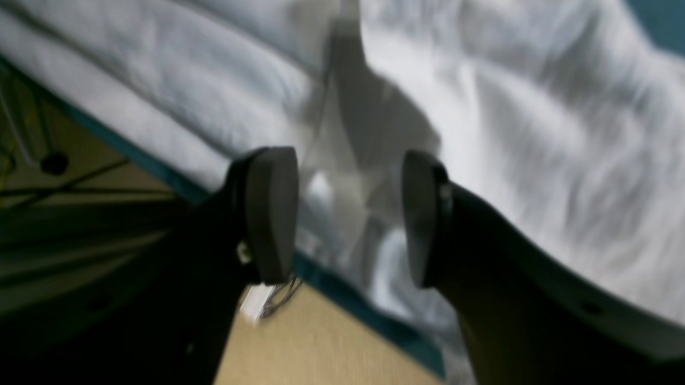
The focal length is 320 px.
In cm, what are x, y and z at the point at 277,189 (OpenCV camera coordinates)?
(-1.9, -0.1, 9.4)

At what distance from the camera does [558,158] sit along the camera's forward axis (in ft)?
0.475

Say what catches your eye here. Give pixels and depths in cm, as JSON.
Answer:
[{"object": "T-shirt", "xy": [558, 152], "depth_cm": 14.5}]

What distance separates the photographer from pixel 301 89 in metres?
0.170

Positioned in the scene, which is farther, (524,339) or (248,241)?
(248,241)

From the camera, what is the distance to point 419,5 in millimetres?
156

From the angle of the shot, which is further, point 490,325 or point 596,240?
point 596,240

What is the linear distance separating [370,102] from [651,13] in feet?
0.456

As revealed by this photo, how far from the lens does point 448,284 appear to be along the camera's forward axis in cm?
8.9

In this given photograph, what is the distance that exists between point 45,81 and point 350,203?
0.646ft

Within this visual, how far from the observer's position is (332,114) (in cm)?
16.7

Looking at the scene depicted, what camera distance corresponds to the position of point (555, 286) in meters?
0.057

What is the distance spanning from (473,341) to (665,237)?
12.3 centimetres

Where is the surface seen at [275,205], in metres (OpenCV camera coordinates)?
(-0.019, 0.004, 0.091)

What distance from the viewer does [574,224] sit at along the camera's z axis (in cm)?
14.4

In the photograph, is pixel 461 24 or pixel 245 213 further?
pixel 461 24

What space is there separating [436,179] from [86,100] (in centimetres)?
20.8

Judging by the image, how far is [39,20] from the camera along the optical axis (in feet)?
0.633
